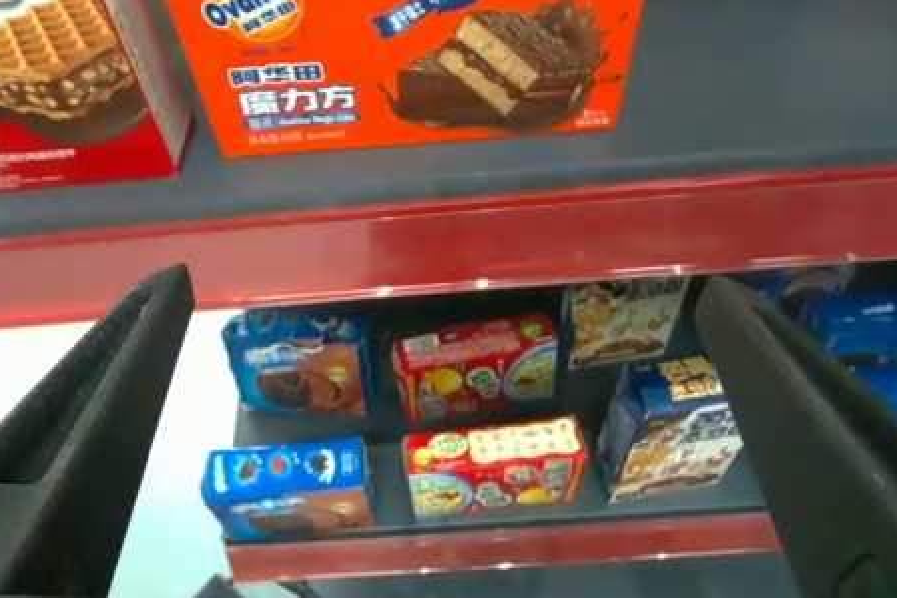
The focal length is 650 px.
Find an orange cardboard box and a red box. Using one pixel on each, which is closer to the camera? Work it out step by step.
Orange cardboard box: pixel (349, 56), depth ≈ 23.9 cm
Red box: pixel (479, 365), depth ≈ 58.2 cm
Depths: 23.9 < 58.2
Closer to the camera: orange cardboard box
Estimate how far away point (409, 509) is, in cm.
57.1
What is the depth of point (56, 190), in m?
0.270
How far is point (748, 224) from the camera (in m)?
0.263
